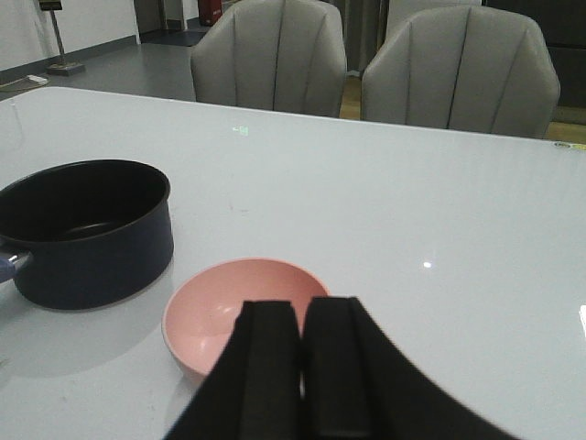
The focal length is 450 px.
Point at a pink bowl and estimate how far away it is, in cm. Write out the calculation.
Location: (230, 313)
Edge pixels: (166, 342), (309, 273)
Size in the image = √((309 − 166)² + (342 − 273)²) = 159 px
Actual size ≈ 13.5 cm
Depth = focal length × actual size ÷ size in the image = 450 × 13.5 ÷ 159 = 38.2 cm
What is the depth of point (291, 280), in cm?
40.7
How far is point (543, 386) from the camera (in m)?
0.367
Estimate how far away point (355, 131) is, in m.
0.846
